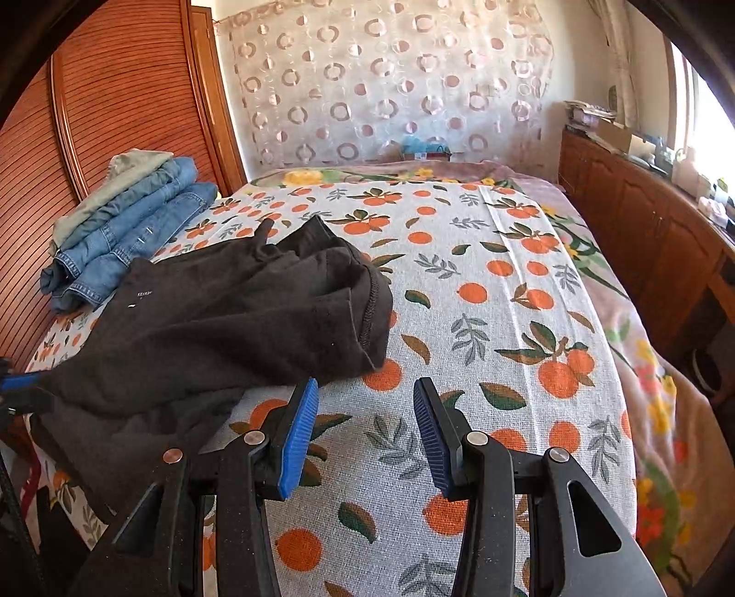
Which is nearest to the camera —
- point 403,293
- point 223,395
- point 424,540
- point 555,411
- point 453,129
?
point 424,540

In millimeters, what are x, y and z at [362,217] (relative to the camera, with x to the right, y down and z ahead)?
(-2, -99, 284)

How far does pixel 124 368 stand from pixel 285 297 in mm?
120

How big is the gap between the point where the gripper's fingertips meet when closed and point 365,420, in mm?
17

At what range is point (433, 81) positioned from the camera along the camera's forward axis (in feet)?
4.43

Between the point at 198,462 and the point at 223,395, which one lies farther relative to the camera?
the point at 223,395

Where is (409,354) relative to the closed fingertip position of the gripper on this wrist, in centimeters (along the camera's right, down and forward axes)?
(2.4, -1.3, 2.9)

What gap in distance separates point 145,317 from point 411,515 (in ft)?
0.79

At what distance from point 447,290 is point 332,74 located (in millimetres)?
2011

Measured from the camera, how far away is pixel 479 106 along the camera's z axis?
1389 mm

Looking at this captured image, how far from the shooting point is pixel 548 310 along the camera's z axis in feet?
0.55

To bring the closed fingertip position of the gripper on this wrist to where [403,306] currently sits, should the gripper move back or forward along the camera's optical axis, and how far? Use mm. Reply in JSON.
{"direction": "forward", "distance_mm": 56}

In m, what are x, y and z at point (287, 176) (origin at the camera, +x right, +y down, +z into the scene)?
(-0.360, -0.630, 1.176)

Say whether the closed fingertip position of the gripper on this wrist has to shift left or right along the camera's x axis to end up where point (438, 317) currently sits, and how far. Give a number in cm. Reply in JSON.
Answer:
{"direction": "right", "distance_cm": 4.5}

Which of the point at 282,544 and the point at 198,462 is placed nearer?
the point at 198,462

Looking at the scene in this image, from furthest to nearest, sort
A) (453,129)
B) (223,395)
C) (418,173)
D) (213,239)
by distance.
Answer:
(453,129)
(418,173)
(213,239)
(223,395)

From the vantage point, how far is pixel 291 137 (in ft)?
5.81

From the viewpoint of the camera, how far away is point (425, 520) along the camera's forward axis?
0.09 meters

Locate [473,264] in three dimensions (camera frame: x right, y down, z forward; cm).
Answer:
(8.5, -3.7, 20.9)

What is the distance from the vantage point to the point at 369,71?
1.37 meters

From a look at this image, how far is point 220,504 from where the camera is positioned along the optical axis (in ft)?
0.16

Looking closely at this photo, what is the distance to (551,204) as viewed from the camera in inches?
34.33

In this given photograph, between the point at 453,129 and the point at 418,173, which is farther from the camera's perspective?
the point at 453,129

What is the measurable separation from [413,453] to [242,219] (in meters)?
0.34

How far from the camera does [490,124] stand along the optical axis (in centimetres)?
145.4

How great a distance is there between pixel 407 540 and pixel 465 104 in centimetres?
207.8

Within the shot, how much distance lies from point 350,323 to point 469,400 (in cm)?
7.3
